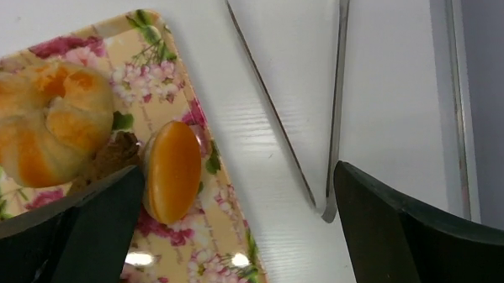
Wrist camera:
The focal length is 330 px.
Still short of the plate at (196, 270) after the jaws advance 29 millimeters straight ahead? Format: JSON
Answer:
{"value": false}
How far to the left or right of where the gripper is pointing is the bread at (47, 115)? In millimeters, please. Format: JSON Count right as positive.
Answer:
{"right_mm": -155}
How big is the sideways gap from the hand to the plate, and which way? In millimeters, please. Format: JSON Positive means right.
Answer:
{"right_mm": -44}
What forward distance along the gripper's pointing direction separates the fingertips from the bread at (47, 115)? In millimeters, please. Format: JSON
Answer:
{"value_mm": 95}
